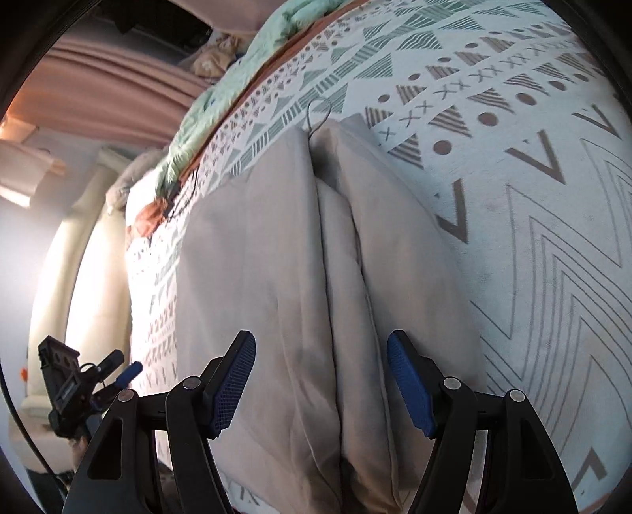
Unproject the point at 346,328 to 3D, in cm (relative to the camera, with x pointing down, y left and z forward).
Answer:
(2.8, -1.3, 11.8)

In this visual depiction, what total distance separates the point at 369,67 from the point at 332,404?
14.91 inches

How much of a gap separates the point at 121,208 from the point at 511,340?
5.845 ft

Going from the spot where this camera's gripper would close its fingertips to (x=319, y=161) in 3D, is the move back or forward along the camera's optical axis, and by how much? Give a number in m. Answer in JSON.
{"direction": "forward", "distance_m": 0.056}

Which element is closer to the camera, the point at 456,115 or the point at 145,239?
the point at 456,115

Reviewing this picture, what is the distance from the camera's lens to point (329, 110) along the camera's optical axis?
0.870 ft

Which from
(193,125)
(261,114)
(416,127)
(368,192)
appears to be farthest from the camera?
(193,125)

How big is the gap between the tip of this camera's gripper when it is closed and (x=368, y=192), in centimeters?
8.8

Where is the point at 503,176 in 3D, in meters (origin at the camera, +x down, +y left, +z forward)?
(-0.059, -0.113, 0.110)

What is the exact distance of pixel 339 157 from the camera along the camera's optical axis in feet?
0.517

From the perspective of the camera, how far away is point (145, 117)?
3.475ft

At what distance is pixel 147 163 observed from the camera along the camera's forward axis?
3.775 ft

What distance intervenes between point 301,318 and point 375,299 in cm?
4.2

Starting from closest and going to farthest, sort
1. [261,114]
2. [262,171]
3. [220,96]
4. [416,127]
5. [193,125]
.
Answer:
[416,127]
[262,171]
[261,114]
[220,96]
[193,125]

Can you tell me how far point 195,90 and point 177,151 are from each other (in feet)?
1.756

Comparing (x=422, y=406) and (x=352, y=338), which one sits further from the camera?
(x=352, y=338)

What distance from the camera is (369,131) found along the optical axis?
18.9 centimetres

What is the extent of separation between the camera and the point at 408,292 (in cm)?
11.2

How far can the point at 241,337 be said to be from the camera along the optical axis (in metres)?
0.109

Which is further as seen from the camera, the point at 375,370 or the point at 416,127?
the point at 416,127

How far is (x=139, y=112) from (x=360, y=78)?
1654 mm

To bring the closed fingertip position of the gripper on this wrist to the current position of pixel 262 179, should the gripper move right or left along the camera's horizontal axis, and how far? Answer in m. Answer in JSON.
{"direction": "left", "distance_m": 0.059}

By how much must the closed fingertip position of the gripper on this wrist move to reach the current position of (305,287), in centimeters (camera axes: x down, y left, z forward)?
(-2.8, 0.9, 0.6)

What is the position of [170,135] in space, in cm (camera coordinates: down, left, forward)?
(-95.0, 103.7, 126.6)

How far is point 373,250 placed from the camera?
0.127 metres

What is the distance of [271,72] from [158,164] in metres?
1.047

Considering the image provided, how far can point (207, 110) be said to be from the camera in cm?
92.2
